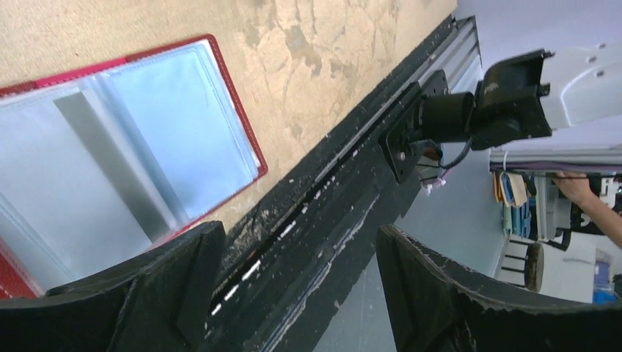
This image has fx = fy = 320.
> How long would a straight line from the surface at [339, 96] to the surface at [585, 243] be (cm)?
339.5 centimetres.
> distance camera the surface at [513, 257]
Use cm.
228.3 centimetres.
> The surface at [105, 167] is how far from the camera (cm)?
15.9 centimetres.
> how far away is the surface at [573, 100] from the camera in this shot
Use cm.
27.5 centimetres.
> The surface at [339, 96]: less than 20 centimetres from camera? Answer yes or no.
No.
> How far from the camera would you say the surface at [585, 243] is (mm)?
2705 millimetres.
